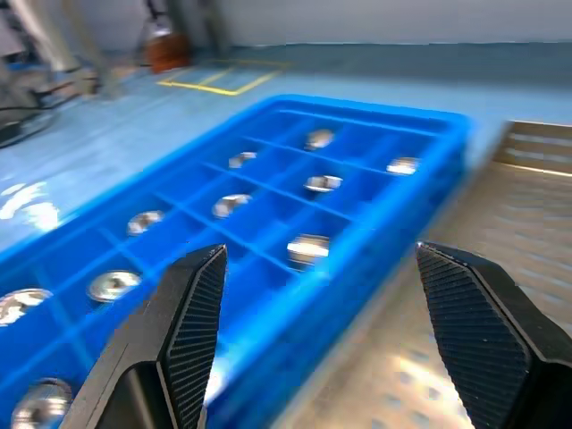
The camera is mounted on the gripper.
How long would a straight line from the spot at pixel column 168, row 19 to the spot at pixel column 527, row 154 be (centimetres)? roughly 93.3 cm
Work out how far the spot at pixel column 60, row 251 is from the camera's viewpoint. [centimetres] roughly 28.2 cm
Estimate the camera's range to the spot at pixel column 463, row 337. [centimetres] roughly 7.8 cm
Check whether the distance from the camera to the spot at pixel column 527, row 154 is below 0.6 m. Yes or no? yes
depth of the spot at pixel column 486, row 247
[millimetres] roughly 237 mm
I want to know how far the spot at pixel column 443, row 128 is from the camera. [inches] roughly 10.3 in
